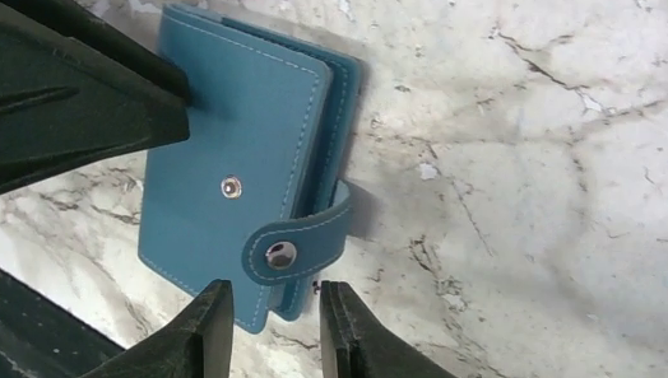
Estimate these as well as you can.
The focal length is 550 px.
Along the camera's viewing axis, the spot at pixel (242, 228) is 198 mm out.
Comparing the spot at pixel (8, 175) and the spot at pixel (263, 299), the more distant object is the spot at pixel (263, 299).
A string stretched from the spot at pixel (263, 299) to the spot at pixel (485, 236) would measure 81 mm.
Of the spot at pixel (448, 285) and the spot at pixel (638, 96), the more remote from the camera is the spot at pixel (448, 285).
